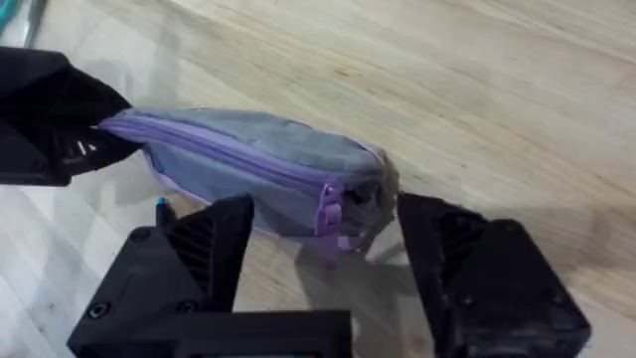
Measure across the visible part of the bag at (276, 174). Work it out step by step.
True span: about 19.7 cm
Edges: (104, 120), (379, 207)
Apparent span = sqrt((379 - 104)^2 + (207 - 120)^2) = 288 px
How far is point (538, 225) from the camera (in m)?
0.227
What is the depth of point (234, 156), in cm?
20.1
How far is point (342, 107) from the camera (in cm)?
29.1
